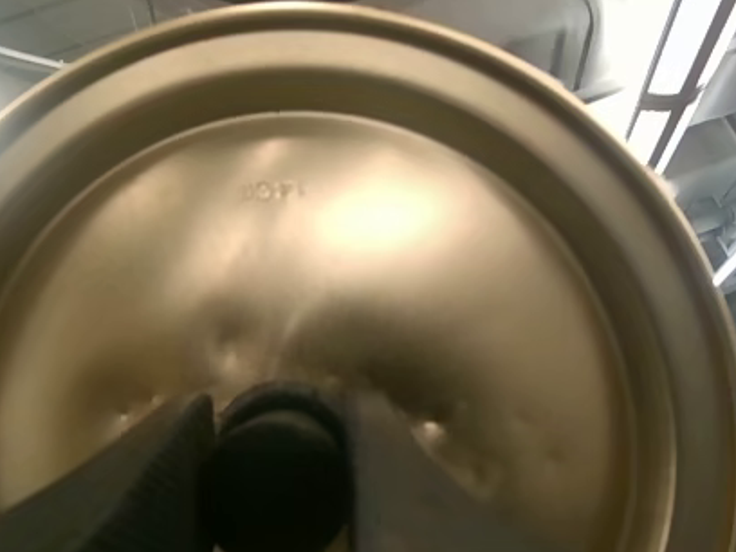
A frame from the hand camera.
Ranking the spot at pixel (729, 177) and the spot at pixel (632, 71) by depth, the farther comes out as the spot at pixel (729, 177).
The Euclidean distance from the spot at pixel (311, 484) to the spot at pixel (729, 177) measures 490 centimetres.
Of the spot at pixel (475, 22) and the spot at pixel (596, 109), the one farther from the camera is the spot at pixel (596, 109).
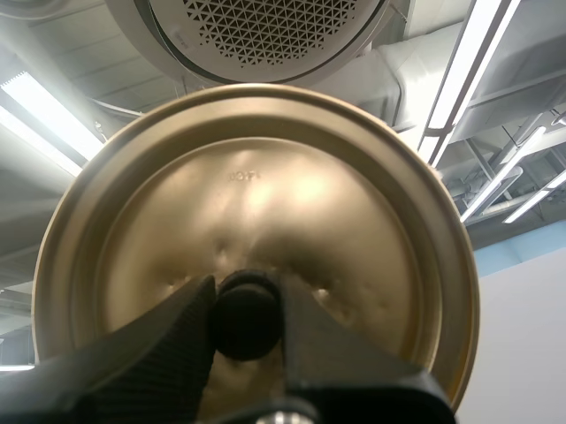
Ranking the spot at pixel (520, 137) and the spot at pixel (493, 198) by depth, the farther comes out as the spot at pixel (493, 198).
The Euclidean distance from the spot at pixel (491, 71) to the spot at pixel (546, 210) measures 385 centimetres.
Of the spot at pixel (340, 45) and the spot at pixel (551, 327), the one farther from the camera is the spot at pixel (551, 327).
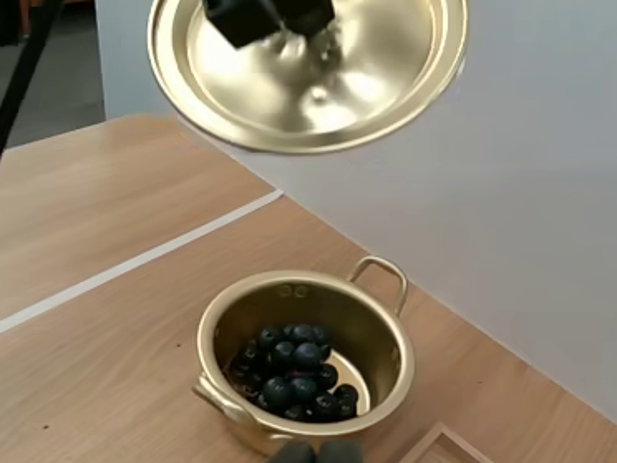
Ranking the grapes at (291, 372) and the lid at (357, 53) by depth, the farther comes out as the grapes.
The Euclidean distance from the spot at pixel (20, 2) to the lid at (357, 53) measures 231 centimetres.
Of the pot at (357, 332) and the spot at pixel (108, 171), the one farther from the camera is the spot at pixel (108, 171).
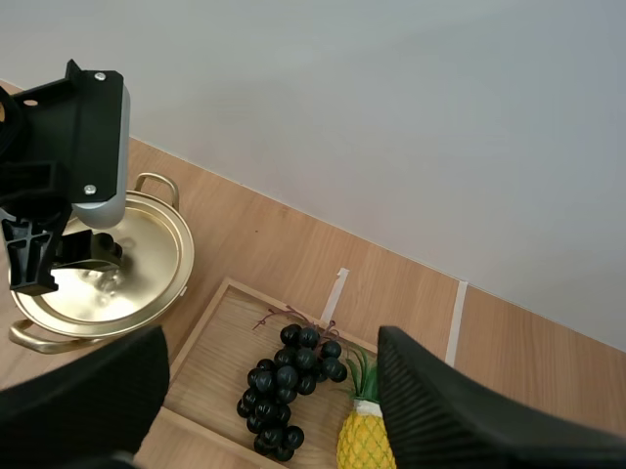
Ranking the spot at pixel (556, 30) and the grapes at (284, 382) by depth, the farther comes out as the grapes at (284, 382).
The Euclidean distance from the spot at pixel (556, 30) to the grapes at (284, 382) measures 36 centimetres.
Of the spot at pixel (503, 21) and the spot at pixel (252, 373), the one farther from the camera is the spot at pixel (252, 373).
